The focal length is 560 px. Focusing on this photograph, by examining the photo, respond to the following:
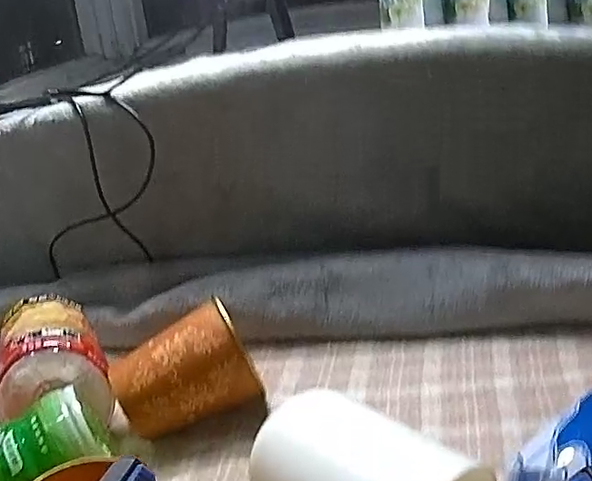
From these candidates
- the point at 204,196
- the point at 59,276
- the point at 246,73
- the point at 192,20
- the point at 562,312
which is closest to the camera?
the point at 562,312

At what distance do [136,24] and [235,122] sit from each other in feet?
2.968

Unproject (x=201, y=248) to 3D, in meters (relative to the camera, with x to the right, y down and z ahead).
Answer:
(-0.076, 0.005, 0.448)

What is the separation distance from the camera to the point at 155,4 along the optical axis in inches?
45.43

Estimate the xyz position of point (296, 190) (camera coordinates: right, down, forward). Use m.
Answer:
(0.000, -0.037, 0.411)

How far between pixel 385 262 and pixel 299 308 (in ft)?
0.227

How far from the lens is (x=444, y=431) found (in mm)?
298

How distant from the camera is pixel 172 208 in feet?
1.431

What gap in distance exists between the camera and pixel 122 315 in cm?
43.2

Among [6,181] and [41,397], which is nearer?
[41,397]

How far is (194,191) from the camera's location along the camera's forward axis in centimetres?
42.7

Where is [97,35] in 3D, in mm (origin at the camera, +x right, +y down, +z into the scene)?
(-434, -453, 1111)

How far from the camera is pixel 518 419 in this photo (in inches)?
11.55

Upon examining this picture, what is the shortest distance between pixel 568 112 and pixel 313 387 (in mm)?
257

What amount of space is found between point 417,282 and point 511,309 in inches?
2.67

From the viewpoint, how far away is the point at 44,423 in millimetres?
274

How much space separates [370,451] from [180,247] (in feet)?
0.930

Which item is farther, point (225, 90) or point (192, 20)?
point (192, 20)

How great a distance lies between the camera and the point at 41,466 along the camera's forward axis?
0.263 metres

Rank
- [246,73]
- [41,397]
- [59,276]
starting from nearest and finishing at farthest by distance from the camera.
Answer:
[41,397]
[246,73]
[59,276]

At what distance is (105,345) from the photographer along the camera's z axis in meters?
0.430

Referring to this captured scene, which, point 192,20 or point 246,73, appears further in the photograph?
point 192,20

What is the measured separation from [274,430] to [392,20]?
0.424m
